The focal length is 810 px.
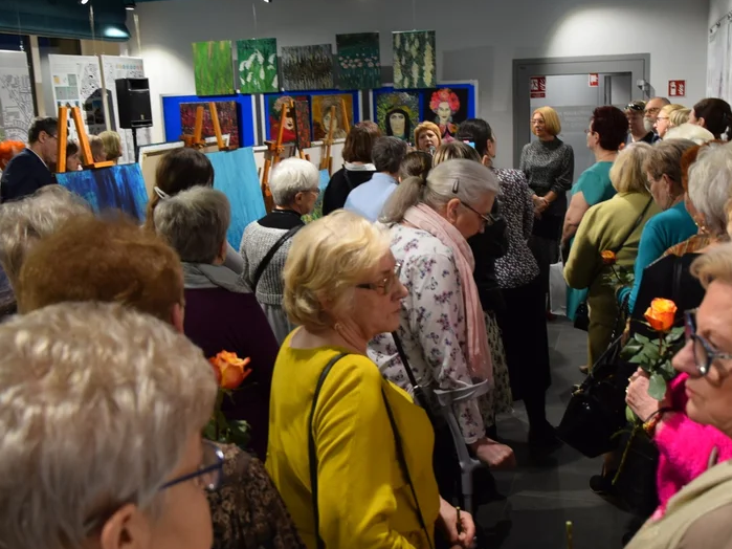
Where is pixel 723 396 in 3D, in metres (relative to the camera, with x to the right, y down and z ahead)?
(0.54, 0.18, 1.21)

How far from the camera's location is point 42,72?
9.62 metres

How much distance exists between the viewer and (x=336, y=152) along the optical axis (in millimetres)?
7906

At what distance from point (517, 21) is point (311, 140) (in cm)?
295

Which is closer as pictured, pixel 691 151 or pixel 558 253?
pixel 691 151

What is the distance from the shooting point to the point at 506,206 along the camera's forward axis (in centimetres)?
391

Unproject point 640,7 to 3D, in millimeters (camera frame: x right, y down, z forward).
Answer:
(3165, -3070, 9298)

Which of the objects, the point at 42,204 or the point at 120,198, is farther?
the point at 120,198

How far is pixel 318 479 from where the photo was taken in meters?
1.64

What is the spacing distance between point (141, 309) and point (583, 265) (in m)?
2.62

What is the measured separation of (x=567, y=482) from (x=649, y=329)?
1.91m

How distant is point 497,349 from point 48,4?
8.07m

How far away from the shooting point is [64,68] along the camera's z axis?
845 cm

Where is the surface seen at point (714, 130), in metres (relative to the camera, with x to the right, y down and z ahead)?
(1.75, -0.72, 4.02)

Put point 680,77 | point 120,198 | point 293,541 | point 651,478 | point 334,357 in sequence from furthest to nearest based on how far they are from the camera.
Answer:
point 680,77, point 120,198, point 651,478, point 334,357, point 293,541

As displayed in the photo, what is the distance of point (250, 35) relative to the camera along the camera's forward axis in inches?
427

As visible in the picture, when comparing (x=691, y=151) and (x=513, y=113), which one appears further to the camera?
(x=513, y=113)

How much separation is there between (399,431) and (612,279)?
225 centimetres

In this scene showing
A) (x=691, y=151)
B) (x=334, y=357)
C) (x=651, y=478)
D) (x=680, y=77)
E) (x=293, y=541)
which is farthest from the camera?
(x=680, y=77)

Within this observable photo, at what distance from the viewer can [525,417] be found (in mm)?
4830

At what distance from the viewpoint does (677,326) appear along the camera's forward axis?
2098 mm

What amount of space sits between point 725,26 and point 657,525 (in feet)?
22.2

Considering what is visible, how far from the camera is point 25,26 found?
9138 millimetres
